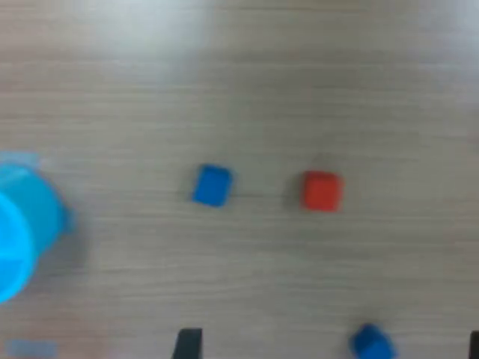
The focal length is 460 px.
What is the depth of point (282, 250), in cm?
39.6
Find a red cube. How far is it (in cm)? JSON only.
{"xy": [323, 186], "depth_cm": 35.2}
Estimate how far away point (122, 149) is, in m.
0.375
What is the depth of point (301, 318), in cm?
41.3
